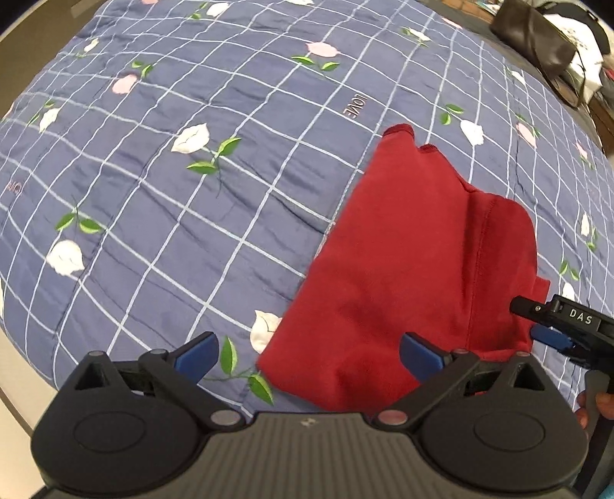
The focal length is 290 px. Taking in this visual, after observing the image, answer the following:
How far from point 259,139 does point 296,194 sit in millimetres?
80

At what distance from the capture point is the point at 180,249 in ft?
0.813

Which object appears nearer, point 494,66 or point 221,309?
point 221,309

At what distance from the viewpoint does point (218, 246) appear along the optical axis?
9.95 inches

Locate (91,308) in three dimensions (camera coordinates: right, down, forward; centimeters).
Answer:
(-21.7, 4.1, 22.0)

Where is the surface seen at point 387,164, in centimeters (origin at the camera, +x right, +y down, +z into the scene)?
(7.2, -9.4, 24.3)

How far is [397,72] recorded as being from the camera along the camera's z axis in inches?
13.52

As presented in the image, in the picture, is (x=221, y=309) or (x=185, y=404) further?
(x=221, y=309)

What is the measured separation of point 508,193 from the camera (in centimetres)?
31.7

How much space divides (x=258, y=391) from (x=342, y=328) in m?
0.092

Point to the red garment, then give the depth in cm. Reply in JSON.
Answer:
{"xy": [406, 261], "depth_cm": 22.0}

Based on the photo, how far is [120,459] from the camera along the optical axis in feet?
0.125

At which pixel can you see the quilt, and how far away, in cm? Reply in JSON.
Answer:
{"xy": [191, 200], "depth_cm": 26.0}

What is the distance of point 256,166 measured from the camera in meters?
0.275

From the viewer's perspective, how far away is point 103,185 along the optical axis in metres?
0.251

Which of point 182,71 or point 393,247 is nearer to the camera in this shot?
point 393,247

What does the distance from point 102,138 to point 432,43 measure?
57.0cm

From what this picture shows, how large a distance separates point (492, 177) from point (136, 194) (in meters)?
0.440

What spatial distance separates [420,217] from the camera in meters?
0.232
